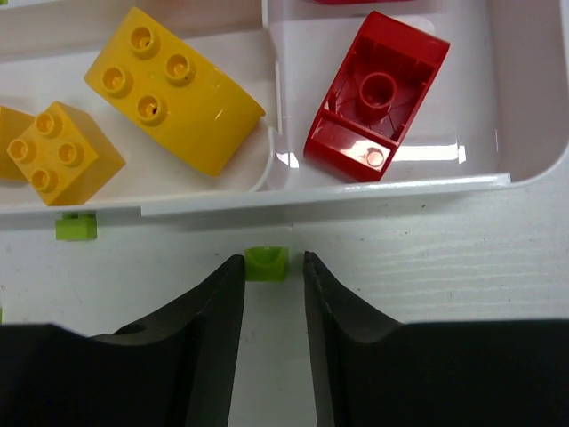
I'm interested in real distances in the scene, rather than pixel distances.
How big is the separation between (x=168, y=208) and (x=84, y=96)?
0.091 meters

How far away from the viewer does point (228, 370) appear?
106 millimetres

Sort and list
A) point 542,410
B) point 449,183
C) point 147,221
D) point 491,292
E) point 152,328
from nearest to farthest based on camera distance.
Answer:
point 542,410 → point 152,328 → point 449,183 → point 491,292 → point 147,221

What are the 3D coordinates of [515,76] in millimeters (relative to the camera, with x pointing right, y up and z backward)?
(82, 50, -124)

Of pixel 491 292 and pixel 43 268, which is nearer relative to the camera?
pixel 491 292

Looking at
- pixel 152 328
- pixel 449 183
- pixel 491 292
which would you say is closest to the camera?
pixel 152 328

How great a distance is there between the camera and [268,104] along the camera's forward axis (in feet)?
0.494

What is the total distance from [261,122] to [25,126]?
110 mm

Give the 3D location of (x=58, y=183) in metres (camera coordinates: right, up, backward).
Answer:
(-0.094, 0.013, -0.143)

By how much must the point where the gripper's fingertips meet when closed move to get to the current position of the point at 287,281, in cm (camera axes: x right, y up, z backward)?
(0.6, -0.9, -0.5)

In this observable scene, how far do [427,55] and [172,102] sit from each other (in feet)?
0.292

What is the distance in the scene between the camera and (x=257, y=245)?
0.156 metres

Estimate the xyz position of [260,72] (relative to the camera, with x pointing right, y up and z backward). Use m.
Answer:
(-0.011, 0.062, -0.151)

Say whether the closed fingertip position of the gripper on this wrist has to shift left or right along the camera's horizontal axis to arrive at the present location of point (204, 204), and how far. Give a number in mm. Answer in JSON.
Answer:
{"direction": "left", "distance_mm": 21}

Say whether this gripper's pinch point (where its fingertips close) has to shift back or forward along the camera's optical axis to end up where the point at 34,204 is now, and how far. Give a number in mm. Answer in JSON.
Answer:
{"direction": "forward", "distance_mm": 19}

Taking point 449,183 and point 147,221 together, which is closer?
point 449,183

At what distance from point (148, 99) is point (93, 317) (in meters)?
0.112

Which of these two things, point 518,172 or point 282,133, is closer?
point 518,172

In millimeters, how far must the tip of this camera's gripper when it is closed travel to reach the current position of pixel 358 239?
37

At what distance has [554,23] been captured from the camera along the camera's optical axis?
0.101 meters

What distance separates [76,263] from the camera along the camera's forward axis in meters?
0.168

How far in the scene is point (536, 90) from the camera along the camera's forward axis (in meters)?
0.112

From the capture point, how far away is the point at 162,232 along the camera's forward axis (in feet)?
0.532

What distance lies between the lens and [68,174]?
0.142 meters

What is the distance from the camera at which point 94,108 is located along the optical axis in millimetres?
163

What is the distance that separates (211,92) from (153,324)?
0.074 meters

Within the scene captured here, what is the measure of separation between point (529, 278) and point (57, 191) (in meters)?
0.196
